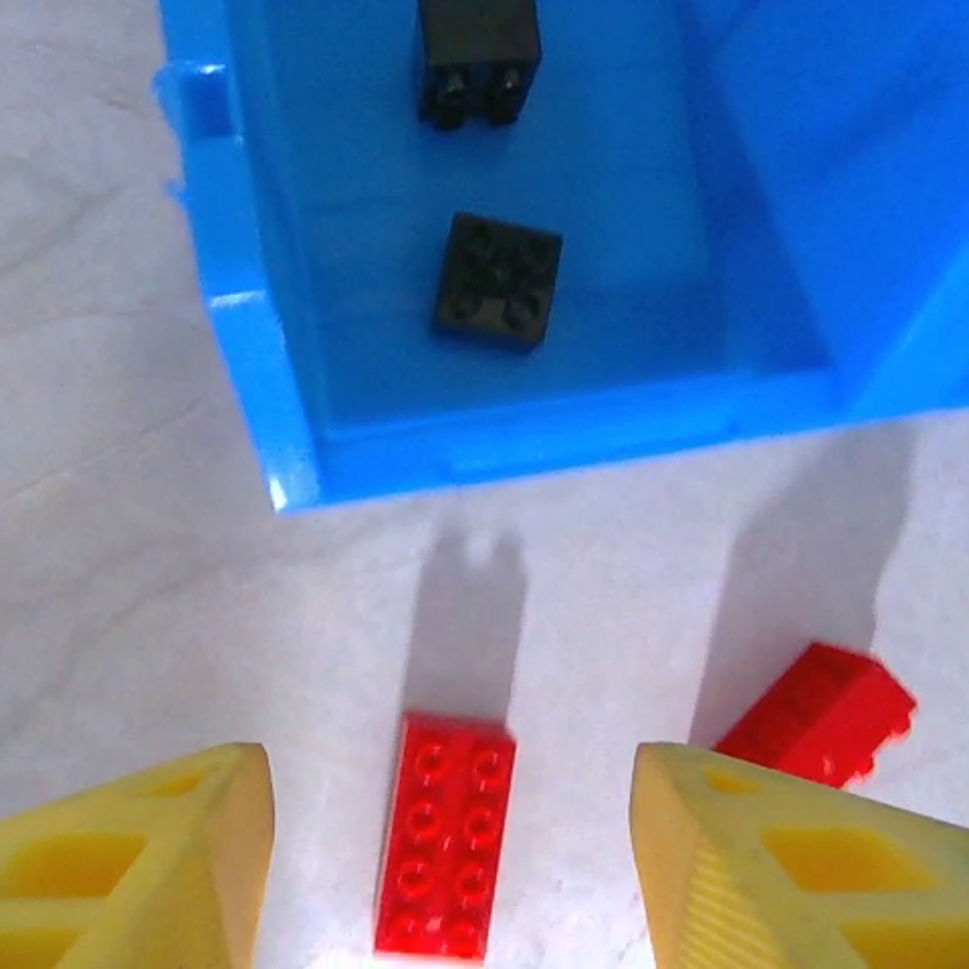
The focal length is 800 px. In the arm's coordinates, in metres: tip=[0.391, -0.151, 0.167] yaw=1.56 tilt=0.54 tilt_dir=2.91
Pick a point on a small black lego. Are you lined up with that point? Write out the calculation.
Small black lego: pixel (499, 263)
Spot straight below the gripper: (385, 641)
Error right in the picture ≈ 0.031 m
Error up in the picture ≈ 0.107 m
Picture right, in the arm's axes = (cos(yaw), sin(yaw)) = (cos(1.56), sin(1.56)) = (0.011, 1.000)
Picture up, in the arm's axes = (-sin(yaw), cos(yaw)) = (-1.000, 0.011)
Move = error right × picture right + error up × picture up = 0.031 × (0.011, 1.000) + 0.107 × (-1.000, 0.011) = (-0.107, 0.032) m
Goal = tip + move = (0.391, -0.151) + (-0.107, 0.032) = (0.284, -0.119) m
Length of the move = √((-0.107)² + 0.032²) = 0.112 m
Lined up (within 0.02 m)? 0.112 ≥ 0.02, so no
